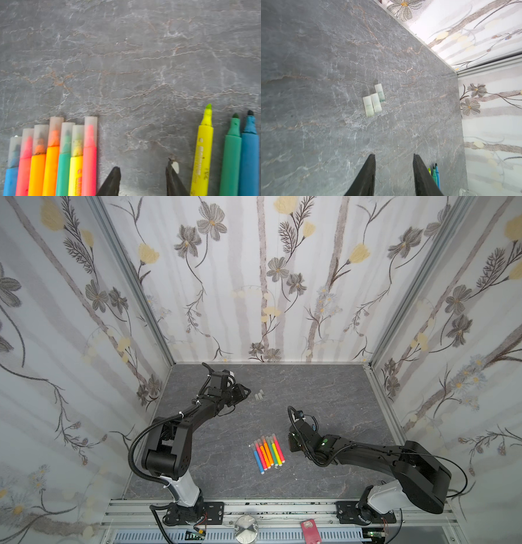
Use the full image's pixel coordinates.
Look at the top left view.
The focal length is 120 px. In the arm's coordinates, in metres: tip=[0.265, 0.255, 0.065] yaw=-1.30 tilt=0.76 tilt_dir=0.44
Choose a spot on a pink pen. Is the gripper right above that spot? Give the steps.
Pink pen: pixel (89, 169)
Spot straight below the gripper: (147, 162)
Gap right in the picture: about -0.065 m
Gap up in the picture: about -0.006 m
Picture right, in the arm's axes = (cos(yaw), sin(yaw)) = (cos(-1.30), sin(-1.30)) = (0.267, -0.964)
Picture up, in the arm's axes = (-sin(yaw), cos(yaw)) = (0.964, 0.267)
Move = gap right * picture right + gap up * picture up = -0.065 * (0.267, -0.964) + (-0.006) * (0.964, 0.267) = (-0.023, 0.061) m
Goal = tip + move = (0.265, 0.255) + (-0.023, 0.061) = (0.242, 0.316) m
Length of the move = sqrt((-0.023)^2 + 0.061^2) = 0.065 m
Lined up (within 0.02 m)? 0.065 >= 0.02, so no
